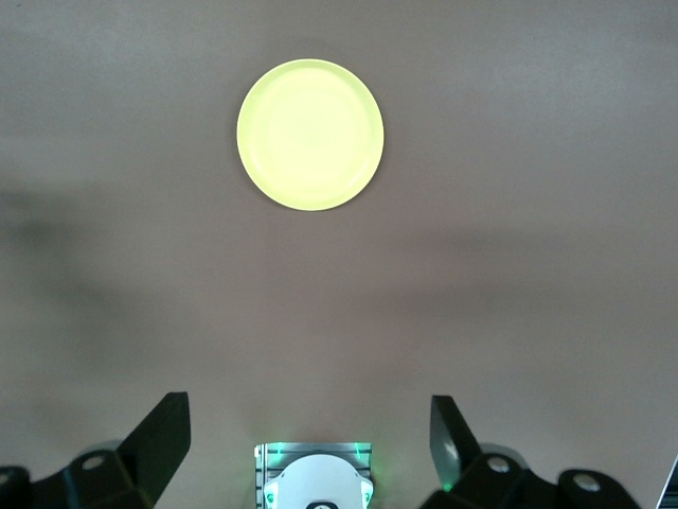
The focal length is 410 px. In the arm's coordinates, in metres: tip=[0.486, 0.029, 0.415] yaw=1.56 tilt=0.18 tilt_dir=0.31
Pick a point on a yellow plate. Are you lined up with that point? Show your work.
Yellow plate: pixel (309, 121)
Going straight down, the gripper lands at: (312, 215)
Gap right in the picture: about 0.001 m
Gap up in the picture: about 0.122 m
Picture right, in the arm's axes = (cos(yaw), sin(yaw)) = (cos(1.56), sin(1.56)) = (0.011, 1.000)
Picture up, in the arm's axes = (-sin(yaw), cos(yaw)) = (-1.000, 0.011)
Move = gap right * picture right + gap up * picture up = 0.001 * (0.011, 1.000) + 0.122 * (-1.000, 0.011) = (-0.122, 0.002) m
Goal = tip + move = (0.486, 0.029) + (-0.122, 0.002) = (0.364, 0.031) m
Distance to move = sqrt((-0.122)^2 + 0.002^2) = 0.122 m
Lined up (within 0.02 m)? 0.122 >= 0.02, so no
